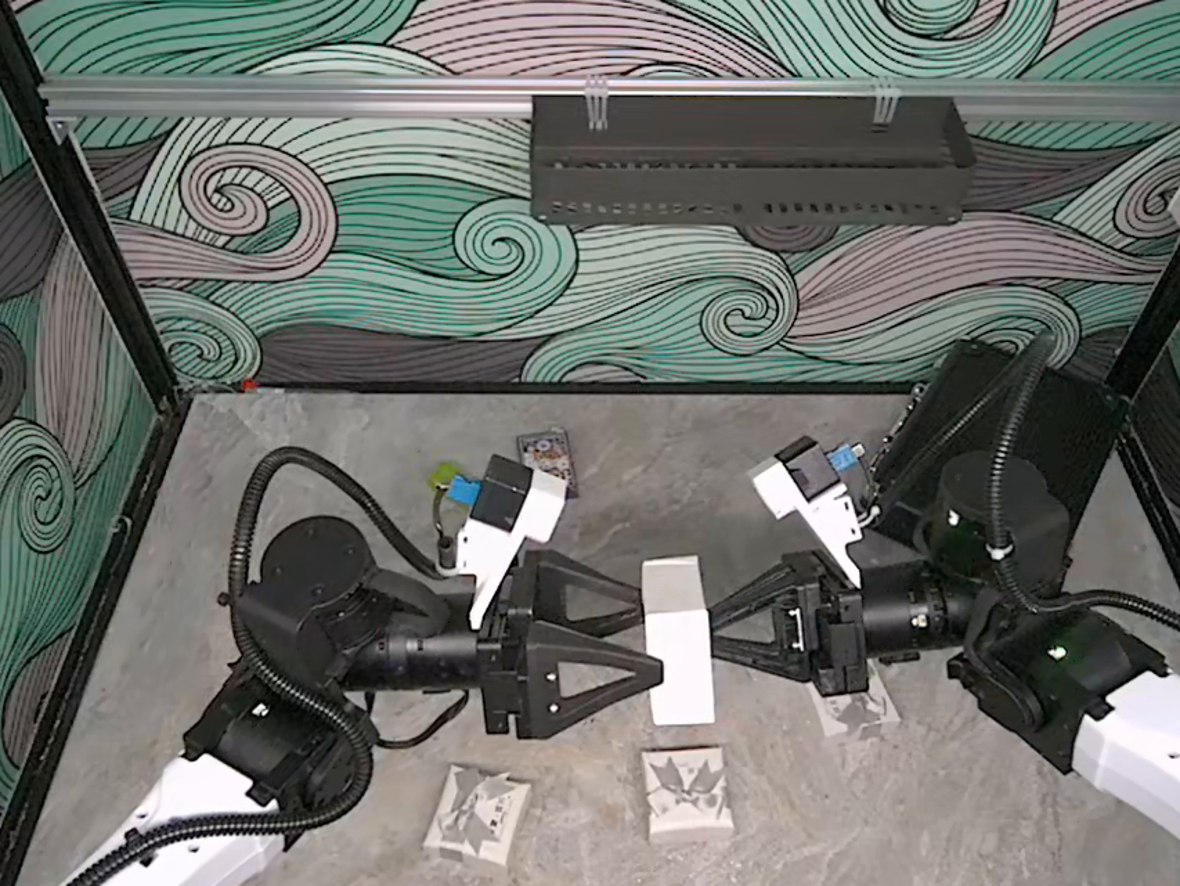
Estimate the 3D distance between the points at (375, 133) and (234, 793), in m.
0.734
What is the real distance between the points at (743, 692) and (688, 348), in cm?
44.7
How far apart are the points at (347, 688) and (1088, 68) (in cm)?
89.4
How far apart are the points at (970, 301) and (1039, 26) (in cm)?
32.8
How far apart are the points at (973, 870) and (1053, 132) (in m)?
0.718
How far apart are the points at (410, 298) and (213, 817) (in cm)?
80.0
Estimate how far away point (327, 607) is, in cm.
51.0
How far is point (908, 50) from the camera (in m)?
0.955
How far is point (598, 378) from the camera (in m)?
1.275
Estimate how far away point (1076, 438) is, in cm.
123.7
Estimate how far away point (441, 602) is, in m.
0.589
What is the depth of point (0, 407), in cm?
95.3
